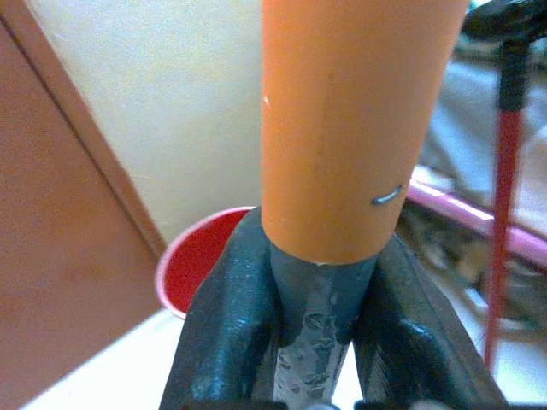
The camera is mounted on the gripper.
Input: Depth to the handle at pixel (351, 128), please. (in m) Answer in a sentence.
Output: It's 0.055 metres away.
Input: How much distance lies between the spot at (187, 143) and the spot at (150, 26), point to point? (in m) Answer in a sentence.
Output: It comes to 0.246 metres.
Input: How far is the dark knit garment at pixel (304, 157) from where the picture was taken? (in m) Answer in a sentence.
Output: I don't see any dark knit garment in this image.
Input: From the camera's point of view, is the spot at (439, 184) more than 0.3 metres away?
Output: Yes
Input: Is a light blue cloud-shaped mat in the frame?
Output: No
